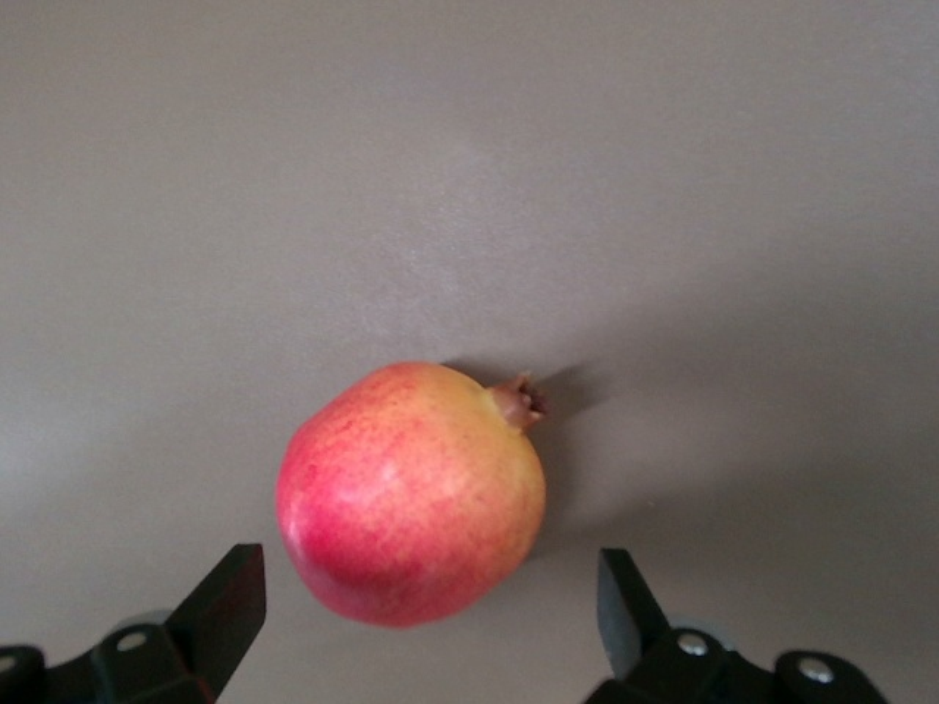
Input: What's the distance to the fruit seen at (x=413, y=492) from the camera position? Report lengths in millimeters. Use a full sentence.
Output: The fruit seen at (x=413, y=492) sits 137 millimeters from the camera.
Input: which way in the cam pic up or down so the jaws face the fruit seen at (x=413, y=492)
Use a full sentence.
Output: To aim directly at the fruit seen at (x=413, y=492), the end effector must shift, in its own camera frame, up.
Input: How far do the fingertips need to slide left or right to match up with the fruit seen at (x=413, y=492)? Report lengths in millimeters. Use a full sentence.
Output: The side offset from the fingertips to the fruit seen at (x=413, y=492) works out to 4 millimeters left.
